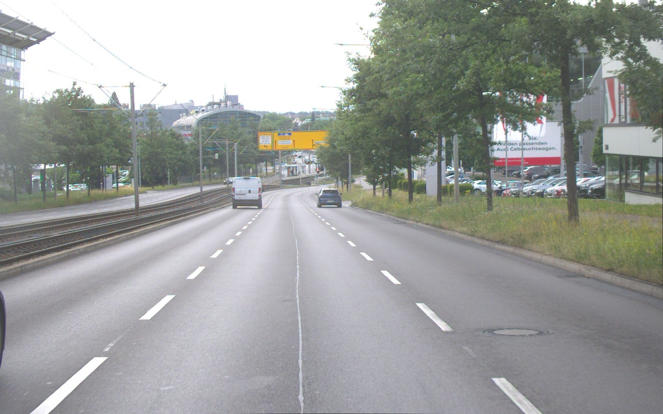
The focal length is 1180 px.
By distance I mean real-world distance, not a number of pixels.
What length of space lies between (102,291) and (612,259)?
26.8 feet

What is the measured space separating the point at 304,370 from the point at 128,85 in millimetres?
57309

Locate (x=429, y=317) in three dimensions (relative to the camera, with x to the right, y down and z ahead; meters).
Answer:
(1.16, 1.32, 13.65)

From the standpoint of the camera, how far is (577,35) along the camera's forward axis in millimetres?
26455

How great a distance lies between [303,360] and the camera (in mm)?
10289

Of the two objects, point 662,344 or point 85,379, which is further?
point 662,344

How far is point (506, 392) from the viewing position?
876 cm

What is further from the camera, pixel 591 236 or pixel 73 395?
pixel 591 236

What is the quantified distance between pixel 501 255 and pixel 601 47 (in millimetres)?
5707

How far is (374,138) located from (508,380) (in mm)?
65926

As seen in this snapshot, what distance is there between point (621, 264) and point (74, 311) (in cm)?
933

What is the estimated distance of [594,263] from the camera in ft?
67.4

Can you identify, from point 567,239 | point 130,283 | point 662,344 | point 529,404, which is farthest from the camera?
point 567,239

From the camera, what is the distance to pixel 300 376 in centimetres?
956

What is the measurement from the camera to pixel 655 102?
1651cm

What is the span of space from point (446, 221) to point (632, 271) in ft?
77.8

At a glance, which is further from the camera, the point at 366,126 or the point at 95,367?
the point at 366,126

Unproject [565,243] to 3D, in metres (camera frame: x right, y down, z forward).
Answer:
(4.88, 0.84, 24.50)

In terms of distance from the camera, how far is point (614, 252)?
20.0 meters

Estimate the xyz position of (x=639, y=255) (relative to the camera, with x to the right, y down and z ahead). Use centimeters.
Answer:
(485, 83, 1851)

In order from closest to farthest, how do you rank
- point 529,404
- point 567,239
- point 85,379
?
1. point 529,404
2. point 85,379
3. point 567,239

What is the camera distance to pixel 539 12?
26.3 m

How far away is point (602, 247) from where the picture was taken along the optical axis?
21.0 m
